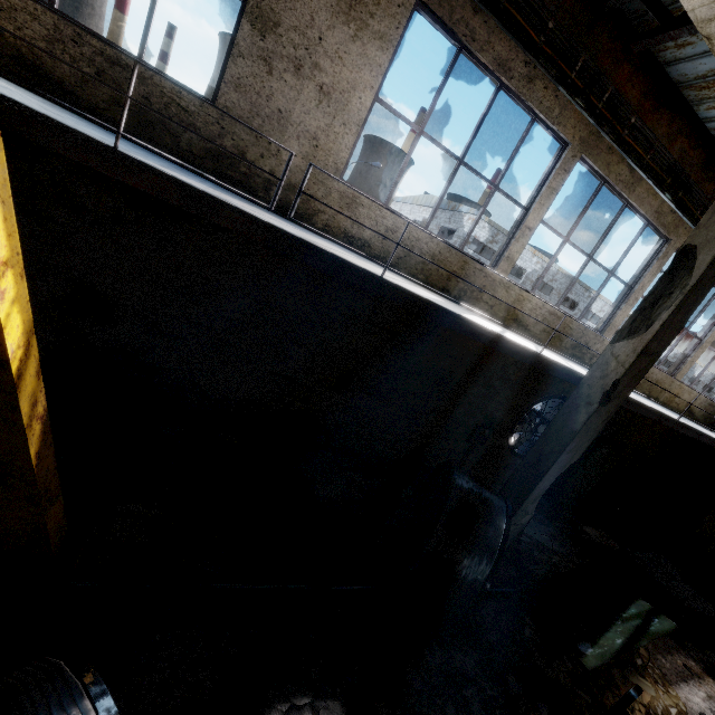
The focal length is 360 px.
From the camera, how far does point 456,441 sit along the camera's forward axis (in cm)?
941

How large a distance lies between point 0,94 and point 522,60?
6864mm

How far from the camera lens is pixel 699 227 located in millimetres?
4977

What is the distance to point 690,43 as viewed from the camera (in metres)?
5.93

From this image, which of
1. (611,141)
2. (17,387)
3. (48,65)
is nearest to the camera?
(17,387)

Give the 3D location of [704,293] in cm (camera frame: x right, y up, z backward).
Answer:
(484, 90, -499)

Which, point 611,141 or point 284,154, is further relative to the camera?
point 611,141

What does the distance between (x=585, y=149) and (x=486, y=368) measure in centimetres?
476

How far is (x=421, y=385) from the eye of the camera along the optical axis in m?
8.23

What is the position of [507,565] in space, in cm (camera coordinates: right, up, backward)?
(306, -424, -728)

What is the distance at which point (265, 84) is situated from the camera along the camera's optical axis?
500 cm

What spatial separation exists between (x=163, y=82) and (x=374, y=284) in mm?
3912

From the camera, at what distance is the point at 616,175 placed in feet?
24.0

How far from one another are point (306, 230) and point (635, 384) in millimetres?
5590

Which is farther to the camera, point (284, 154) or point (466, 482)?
point (284, 154)

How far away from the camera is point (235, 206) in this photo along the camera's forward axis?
3.35 m

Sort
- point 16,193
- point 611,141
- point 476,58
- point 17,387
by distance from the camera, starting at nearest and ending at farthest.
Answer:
point 17,387 → point 16,193 → point 476,58 → point 611,141

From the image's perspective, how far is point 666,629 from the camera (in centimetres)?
546

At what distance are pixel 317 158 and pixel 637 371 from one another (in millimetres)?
5831

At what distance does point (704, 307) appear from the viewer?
33.3 feet

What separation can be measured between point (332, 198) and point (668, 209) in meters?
7.80

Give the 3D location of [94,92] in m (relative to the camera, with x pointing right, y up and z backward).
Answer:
(-3.34, 3.37, -4.54)
